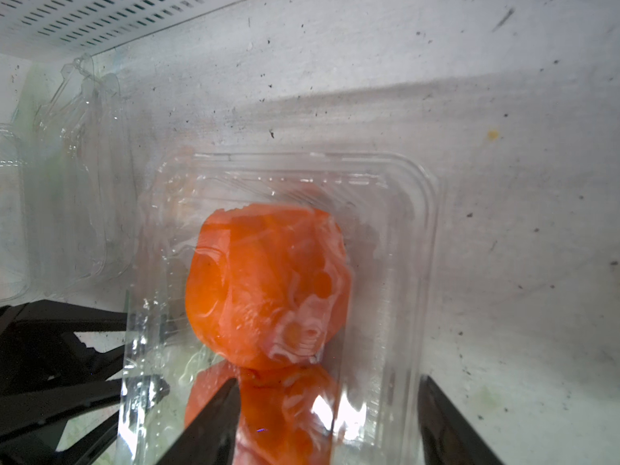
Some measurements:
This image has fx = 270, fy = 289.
Which way the white basket at 40,21 moves to reach the orange fruit at 270,277, left or right in the image: right.
The orange fruit at 270,277 is the target; the vertical direction the white basket at 40,21 needs to travel in the image is down.
In terms of distance from the viewer, the white basket at 40,21 is, compared with the orange fruit at 270,277, farther.
